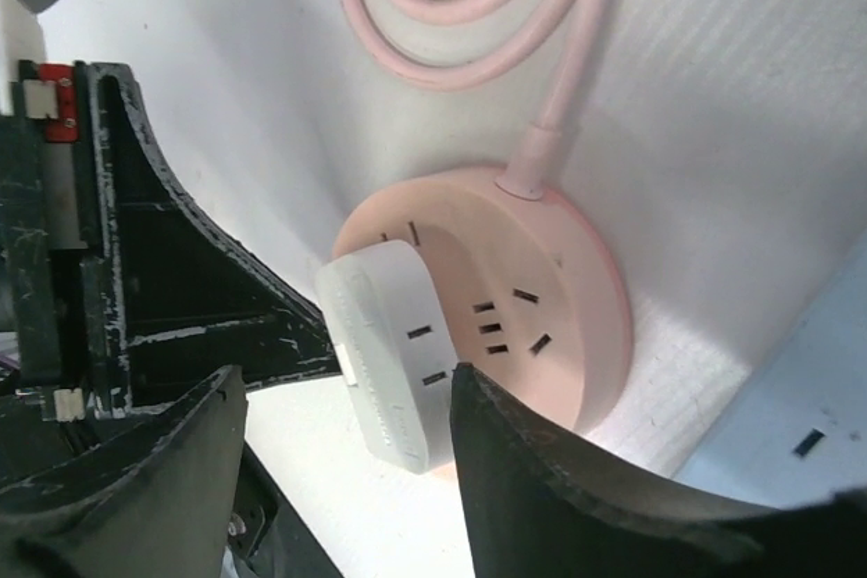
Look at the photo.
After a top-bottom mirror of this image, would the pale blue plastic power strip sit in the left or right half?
right

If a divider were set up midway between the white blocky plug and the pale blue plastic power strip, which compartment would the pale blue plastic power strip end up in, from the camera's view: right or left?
right

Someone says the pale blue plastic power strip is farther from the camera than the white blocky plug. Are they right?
no

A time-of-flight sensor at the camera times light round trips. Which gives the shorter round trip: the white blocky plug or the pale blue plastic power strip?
the pale blue plastic power strip

